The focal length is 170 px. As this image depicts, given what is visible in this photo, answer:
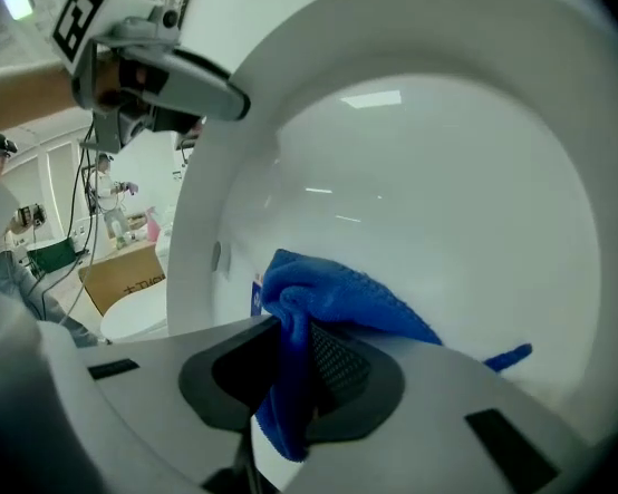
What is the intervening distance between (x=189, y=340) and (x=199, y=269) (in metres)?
0.167

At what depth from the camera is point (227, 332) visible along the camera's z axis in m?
0.077

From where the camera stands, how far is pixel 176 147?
1.560 ft

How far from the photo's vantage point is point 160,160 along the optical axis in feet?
8.916

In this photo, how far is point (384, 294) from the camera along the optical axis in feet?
0.317

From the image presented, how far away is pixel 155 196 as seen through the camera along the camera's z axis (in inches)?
114.68

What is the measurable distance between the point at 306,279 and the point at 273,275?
23mm

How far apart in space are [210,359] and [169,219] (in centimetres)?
126.9

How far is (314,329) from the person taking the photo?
0.094 m

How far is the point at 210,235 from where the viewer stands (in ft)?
0.611

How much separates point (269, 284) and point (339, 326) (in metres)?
0.052

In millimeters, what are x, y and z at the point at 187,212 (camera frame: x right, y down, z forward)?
(-136, -38, 161)

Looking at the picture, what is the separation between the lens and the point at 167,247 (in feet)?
1.706

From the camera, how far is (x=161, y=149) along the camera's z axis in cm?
265.8

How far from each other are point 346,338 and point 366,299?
2.8 centimetres

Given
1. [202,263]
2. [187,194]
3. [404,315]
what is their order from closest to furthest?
1. [404,315]
2. [187,194]
3. [202,263]

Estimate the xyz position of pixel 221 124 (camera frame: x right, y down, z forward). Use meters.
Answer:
(-0.074, -0.105, 0.112)

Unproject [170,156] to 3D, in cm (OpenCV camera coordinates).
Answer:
(-318.3, -204.2, 283.7)

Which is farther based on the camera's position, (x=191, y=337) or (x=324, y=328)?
(x=324, y=328)

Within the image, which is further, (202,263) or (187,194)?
(202,263)

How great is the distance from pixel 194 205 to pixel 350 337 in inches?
7.52

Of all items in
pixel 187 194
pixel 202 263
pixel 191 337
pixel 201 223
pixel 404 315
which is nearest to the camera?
pixel 191 337

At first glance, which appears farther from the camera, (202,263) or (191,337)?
(202,263)
